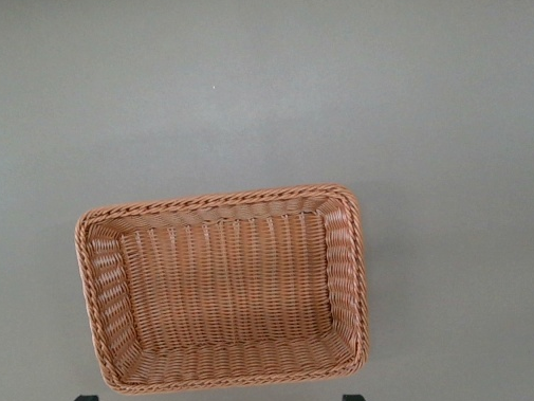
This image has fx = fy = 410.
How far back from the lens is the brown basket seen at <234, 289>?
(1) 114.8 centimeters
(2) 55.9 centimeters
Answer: 2
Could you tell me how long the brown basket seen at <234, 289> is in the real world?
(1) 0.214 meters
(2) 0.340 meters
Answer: 2
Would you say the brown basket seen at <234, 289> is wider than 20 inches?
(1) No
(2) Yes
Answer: 1
